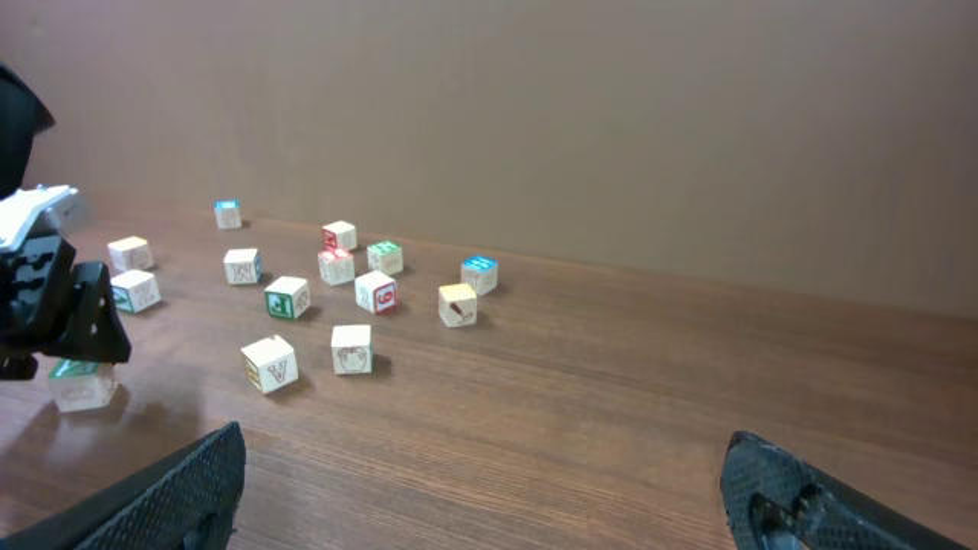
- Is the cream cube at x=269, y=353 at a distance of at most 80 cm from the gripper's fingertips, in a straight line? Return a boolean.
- true
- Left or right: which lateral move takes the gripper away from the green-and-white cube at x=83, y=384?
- right
